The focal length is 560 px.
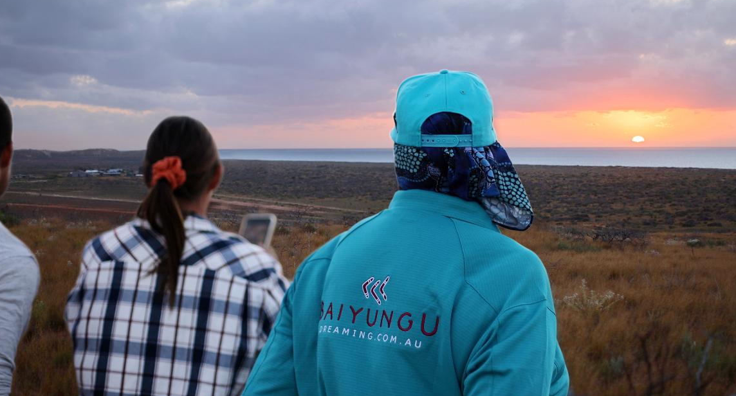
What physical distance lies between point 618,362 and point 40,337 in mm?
5102

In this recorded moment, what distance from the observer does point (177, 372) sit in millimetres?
1776

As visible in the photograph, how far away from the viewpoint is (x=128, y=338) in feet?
5.80

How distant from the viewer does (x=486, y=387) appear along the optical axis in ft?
3.48

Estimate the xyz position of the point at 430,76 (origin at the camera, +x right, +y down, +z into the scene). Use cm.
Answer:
(15, -29, 137)

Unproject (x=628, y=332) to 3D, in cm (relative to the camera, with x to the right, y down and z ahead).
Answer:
(246, 127, 530)

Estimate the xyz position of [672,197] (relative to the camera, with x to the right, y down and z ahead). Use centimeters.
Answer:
(2001, -6, 3692)

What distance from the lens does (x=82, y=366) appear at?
182cm

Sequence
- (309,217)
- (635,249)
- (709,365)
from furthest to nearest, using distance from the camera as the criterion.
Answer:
(309,217) > (635,249) > (709,365)

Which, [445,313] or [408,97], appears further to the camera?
[408,97]

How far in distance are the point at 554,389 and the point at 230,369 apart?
103 centimetres

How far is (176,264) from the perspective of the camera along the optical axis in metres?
1.74

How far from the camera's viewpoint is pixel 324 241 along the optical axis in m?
11.7

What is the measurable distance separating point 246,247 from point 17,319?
720 millimetres

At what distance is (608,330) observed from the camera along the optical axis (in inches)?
211

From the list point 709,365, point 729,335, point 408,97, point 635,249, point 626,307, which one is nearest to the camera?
point 408,97

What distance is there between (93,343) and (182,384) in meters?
0.32

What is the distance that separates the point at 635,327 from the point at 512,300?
16.8ft

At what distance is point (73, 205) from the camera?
25.2 metres

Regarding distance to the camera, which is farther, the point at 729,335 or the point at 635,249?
the point at 635,249

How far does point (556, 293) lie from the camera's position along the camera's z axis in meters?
7.00

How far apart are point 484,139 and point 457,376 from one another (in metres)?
0.52
